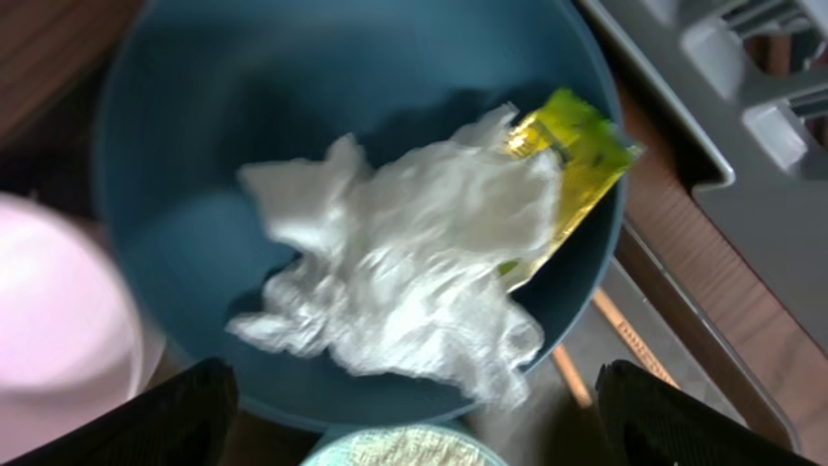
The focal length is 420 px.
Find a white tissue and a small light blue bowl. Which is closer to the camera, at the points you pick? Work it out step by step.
White tissue: pixel (390, 297), depth ≈ 16.5 cm
Small light blue bowl: pixel (249, 78), depth ≈ 19.3 cm
Comparison: 16.5 < 19.3
Closer to the camera: white tissue
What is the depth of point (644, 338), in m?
0.226
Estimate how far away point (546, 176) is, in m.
0.152
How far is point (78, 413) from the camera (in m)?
0.188
